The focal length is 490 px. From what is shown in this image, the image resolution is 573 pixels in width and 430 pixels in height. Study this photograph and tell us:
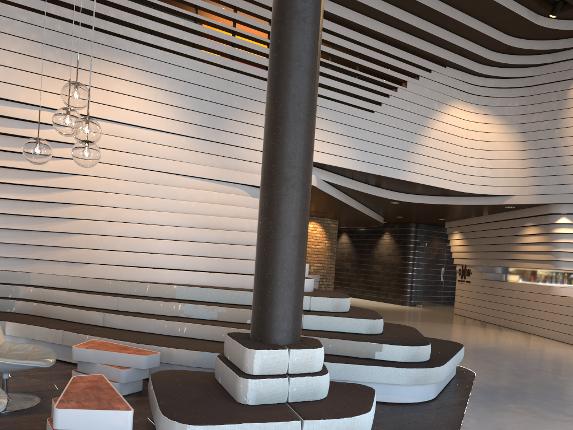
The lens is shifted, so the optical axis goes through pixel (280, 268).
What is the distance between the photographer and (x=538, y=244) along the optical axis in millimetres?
10471

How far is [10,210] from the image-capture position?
19.8ft

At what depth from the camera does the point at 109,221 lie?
635cm

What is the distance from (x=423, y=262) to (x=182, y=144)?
11.0 meters

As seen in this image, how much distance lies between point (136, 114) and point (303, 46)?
11.7 feet

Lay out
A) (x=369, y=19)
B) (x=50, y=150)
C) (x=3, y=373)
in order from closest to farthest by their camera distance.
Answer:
1. (x=50, y=150)
2. (x=3, y=373)
3. (x=369, y=19)

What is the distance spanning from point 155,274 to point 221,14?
3864 mm

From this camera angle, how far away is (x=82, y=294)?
5.97 metres

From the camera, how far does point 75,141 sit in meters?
5.99

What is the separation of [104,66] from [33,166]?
59.4 inches

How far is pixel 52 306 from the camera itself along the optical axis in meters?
6.03

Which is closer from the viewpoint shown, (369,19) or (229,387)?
(229,387)

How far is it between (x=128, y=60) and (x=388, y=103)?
4596 mm

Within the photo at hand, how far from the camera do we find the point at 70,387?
3.28m

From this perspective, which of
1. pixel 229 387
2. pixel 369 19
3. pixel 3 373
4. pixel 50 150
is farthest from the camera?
pixel 369 19

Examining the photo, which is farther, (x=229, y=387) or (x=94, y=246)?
(x=94, y=246)

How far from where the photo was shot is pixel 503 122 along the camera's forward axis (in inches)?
395

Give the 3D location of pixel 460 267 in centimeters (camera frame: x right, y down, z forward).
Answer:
(515, -3, 1416)

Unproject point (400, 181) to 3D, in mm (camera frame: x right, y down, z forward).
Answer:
(2249, -1632, 9232)

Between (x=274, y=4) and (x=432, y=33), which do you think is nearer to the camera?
(x=274, y=4)

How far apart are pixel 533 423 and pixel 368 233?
13413 mm

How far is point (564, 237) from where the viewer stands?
9.78 m

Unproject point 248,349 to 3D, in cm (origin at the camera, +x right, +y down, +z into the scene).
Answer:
(-22, 53, 327)
